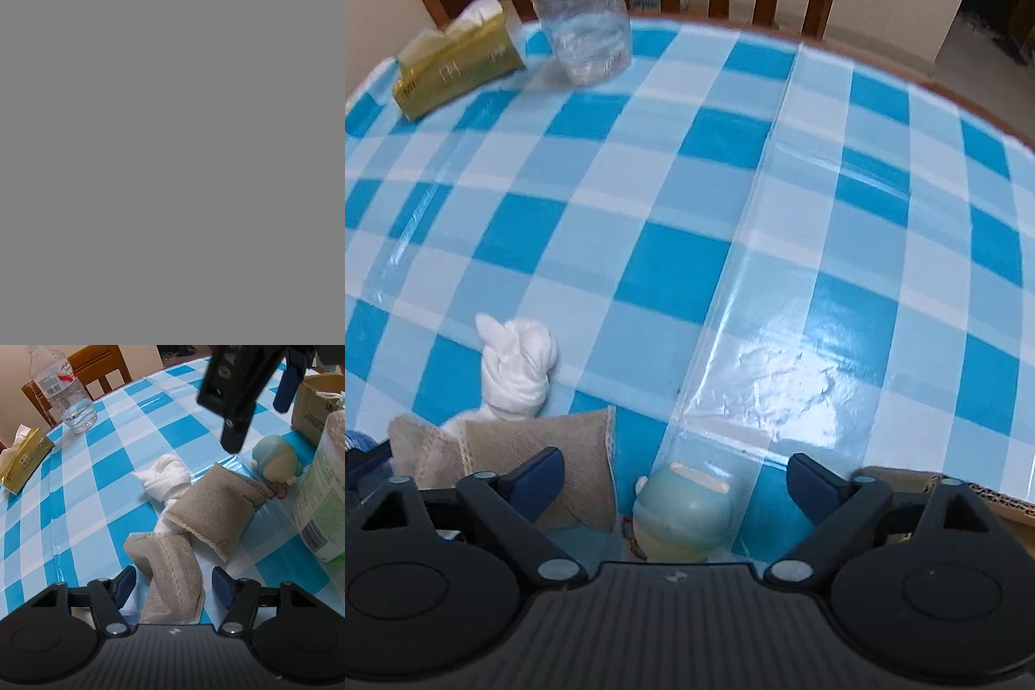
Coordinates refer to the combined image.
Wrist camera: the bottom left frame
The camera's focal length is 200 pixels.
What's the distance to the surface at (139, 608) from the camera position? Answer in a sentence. The camera is 161 mm from the surface at (139, 608).
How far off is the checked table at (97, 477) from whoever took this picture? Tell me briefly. Around 248 mm.
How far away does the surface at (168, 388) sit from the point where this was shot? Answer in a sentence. The surface at (168, 388) sits about 321 mm away.
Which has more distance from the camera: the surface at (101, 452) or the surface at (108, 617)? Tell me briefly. Farther: the surface at (101, 452)
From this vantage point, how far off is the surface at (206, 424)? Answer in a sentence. It's about 245 mm away.
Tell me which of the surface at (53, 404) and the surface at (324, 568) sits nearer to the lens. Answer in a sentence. The surface at (324, 568) is the nearer one.
